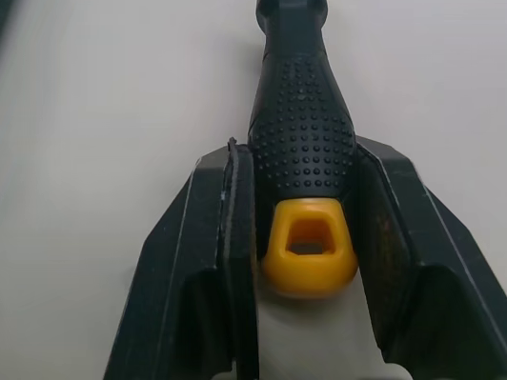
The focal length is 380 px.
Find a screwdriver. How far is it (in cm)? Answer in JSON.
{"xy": [302, 144], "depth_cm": 7.9}
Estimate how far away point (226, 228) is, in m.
0.061
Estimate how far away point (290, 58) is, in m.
0.091
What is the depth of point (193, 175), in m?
0.071
